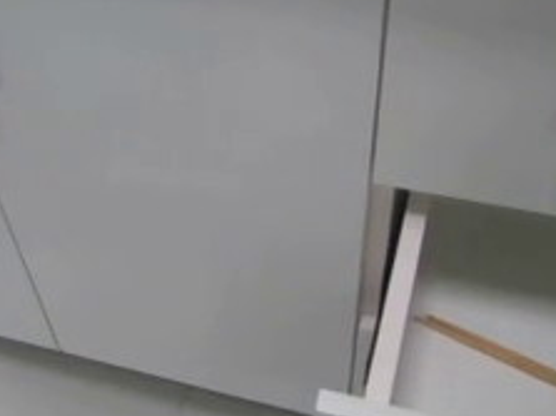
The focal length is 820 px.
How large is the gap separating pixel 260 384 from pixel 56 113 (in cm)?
43.2

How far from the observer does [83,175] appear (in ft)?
2.508

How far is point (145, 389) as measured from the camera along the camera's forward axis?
44.31 inches

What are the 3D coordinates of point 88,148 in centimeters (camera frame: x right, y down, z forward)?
(-17.4, -5.5, 73.4)

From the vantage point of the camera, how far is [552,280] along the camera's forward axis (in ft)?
2.710

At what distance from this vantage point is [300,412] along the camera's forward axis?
99.5 cm

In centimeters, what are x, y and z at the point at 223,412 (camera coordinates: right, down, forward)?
(-7.7, 27.5, 110.5)

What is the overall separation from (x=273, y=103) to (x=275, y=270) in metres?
0.214

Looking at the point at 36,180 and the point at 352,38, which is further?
the point at 36,180

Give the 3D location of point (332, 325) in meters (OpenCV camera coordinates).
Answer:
(0.053, 0.119, 0.846)

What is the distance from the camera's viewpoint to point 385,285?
0.805 m

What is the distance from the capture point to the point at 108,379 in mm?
1133

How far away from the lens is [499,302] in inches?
31.91

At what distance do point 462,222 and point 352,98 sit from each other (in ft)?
0.984

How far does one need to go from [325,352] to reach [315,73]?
0.376m

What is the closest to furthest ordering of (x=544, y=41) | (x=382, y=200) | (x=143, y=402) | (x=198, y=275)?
(x=544, y=41)
(x=382, y=200)
(x=198, y=275)
(x=143, y=402)

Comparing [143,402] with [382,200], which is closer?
[382,200]

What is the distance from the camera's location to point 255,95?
64.0 centimetres

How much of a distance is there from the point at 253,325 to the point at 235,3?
0.407 metres

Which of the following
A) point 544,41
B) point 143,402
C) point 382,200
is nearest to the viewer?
point 544,41

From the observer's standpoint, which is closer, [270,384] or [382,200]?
[382,200]

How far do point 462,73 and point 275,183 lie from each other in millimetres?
198

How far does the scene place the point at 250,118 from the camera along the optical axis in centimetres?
66.0
